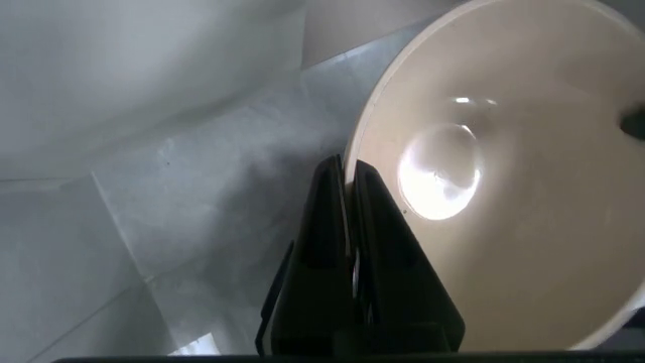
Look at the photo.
- Which is the more distant of pixel x=161, y=153 and pixel x=6, y=242?
- Pixel x=161, y=153.
- Which has the larger depth value, pixel x=533, y=206 or pixel x=90, y=269?
- Pixel x=90, y=269.
- Looking at this photo, what's the depth of pixel x=597, y=154?
- Approx. 140 millimetres.
- Find the depth of pixel x=160, y=166.
- Approx. 620 millimetres.
- How far off is pixel x=227, y=139 from whoever took this picture?
- Approx. 633 millimetres.
- Please compute the straight-line distance between pixel x=161, y=153 and pixel x=160, y=166.
- Approx. 25 millimetres.
